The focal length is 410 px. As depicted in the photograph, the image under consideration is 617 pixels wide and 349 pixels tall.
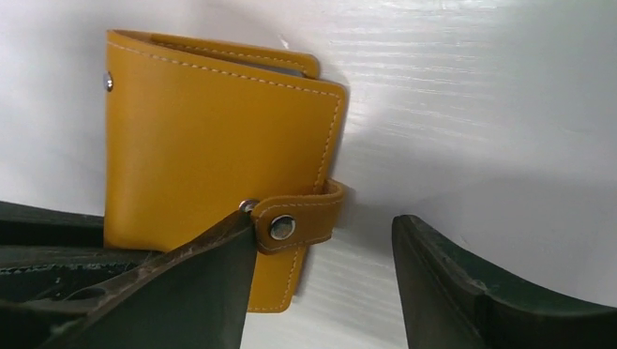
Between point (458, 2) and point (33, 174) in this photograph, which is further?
point (33, 174)

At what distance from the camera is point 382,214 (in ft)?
0.50

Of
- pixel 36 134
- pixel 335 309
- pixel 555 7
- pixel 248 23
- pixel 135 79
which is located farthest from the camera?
pixel 36 134

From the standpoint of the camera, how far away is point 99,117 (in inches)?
8.26

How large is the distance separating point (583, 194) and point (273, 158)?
0.10 m

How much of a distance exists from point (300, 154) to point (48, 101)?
6.36 inches

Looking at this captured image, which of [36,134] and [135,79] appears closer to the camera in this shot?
[135,79]

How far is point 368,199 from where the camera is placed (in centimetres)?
15.3

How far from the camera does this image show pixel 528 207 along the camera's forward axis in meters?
0.13

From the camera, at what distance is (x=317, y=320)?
7.34 inches

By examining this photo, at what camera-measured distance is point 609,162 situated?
11.1cm

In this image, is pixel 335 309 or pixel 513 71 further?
pixel 335 309

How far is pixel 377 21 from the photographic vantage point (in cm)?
13.0

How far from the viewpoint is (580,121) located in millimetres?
112

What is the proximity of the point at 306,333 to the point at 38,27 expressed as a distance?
201 millimetres

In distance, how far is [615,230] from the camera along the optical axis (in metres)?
0.12

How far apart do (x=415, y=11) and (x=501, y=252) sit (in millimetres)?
85

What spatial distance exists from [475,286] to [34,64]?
9.48 inches

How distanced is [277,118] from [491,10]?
7.5 cm

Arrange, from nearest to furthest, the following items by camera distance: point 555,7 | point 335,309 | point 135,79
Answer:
point 555,7
point 135,79
point 335,309

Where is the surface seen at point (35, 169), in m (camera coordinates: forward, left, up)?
(0.254, 0.166, 0.003)

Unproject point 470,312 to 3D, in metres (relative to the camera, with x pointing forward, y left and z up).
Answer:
(0.069, -0.028, -0.024)

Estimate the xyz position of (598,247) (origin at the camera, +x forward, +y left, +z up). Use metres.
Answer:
(0.120, -0.091, -0.023)
